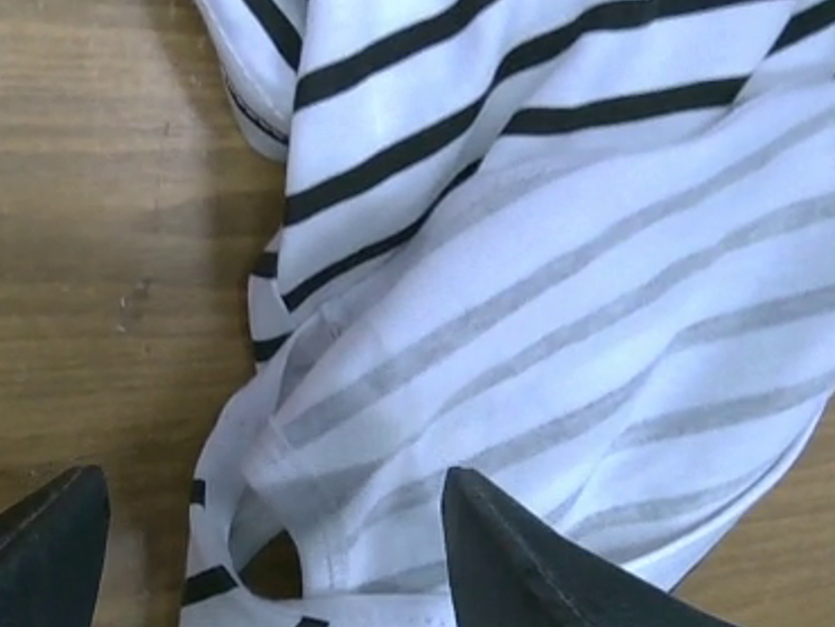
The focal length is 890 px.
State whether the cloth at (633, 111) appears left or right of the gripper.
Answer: I'd say right.
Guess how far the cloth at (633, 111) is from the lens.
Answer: The cloth at (633, 111) sits about 0.166 metres away.
